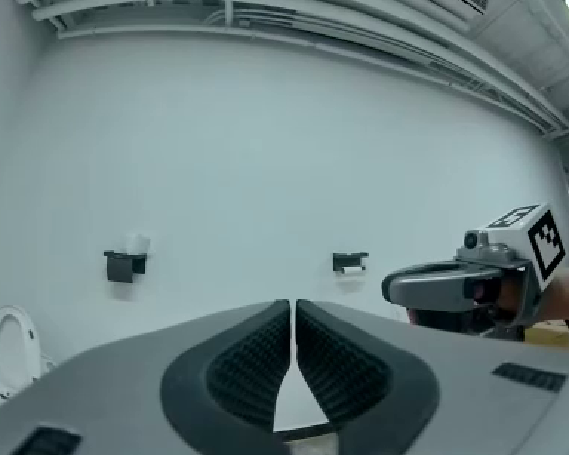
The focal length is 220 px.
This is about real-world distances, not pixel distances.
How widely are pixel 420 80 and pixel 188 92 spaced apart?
191.1cm

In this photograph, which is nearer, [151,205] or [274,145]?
[151,205]

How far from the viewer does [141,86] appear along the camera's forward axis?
1076mm

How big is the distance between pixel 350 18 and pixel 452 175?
4.588 feet

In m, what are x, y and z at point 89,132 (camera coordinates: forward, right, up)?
(0.997, -1.158, 0.508)

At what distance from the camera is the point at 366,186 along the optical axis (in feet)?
4.314

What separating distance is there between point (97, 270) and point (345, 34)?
7.151 ft

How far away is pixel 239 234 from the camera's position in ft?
3.741

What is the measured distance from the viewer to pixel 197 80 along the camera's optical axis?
1150 mm

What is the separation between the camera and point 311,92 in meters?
1.294

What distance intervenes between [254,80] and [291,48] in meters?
0.439

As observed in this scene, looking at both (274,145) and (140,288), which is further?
(274,145)

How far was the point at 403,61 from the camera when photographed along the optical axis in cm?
139.5

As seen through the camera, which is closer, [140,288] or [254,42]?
[140,288]

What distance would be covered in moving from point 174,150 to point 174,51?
76.6 centimetres

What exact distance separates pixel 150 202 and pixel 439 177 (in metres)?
1.924

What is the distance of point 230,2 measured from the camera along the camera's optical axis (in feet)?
3.088

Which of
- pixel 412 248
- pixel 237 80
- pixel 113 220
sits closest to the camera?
pixel 113 220

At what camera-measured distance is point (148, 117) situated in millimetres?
1079

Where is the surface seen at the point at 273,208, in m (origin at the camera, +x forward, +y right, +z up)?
(1.186, -0.059, 0.101)

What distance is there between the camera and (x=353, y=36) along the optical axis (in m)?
1.235

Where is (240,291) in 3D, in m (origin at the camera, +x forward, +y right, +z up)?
(1.120, -0.218, -0.323)

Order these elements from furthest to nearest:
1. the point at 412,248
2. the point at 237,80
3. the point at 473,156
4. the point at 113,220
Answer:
the point at 473,156
the point at 412,248
the point at 237,80
the point at 113,220
